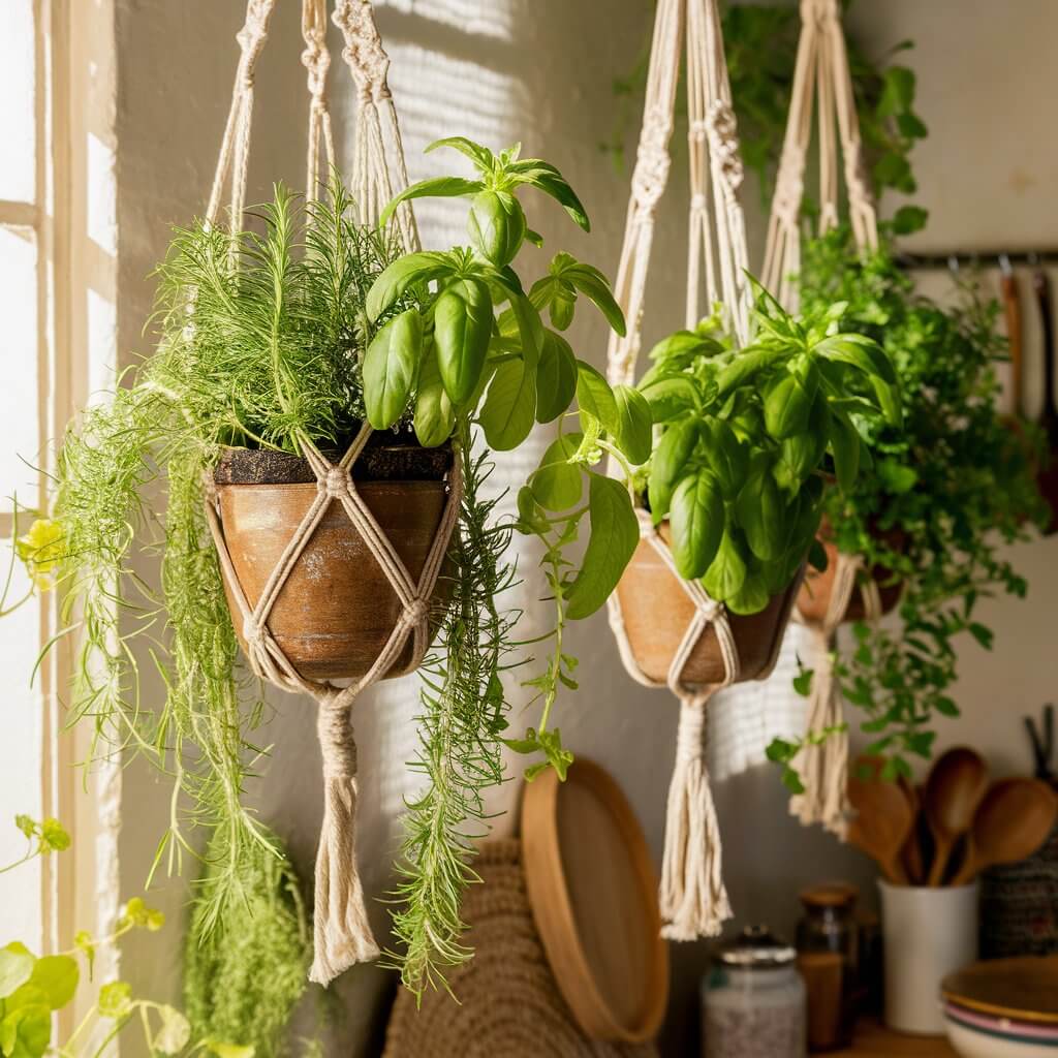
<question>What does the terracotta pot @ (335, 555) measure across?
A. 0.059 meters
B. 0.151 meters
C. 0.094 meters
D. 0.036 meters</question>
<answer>B</answer>
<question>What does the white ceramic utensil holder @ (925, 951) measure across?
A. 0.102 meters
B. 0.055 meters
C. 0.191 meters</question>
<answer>A</answer>
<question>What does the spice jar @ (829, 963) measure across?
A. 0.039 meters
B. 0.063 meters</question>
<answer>B</answer>
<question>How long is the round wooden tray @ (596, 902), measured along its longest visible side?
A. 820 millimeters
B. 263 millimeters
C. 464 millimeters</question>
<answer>B</answer>
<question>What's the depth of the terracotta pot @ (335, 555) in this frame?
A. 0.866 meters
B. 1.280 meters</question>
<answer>B</answer>
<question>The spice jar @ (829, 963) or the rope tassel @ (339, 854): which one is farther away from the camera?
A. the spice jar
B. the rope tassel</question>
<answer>A</answer>
